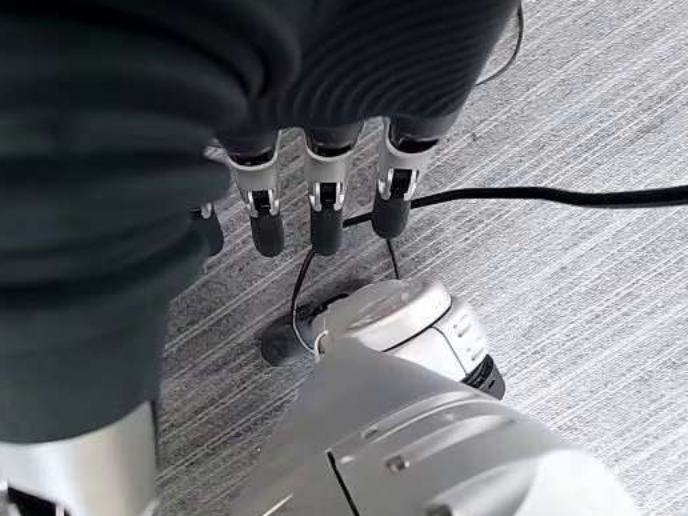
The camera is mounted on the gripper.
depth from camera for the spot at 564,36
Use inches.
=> 23.9
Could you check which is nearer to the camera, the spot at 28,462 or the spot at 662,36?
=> spot at 28,462
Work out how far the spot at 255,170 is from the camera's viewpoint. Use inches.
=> 6.9
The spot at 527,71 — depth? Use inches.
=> 24.0
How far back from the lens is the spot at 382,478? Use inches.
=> 5.9
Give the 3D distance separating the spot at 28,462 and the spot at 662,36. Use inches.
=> 30.8
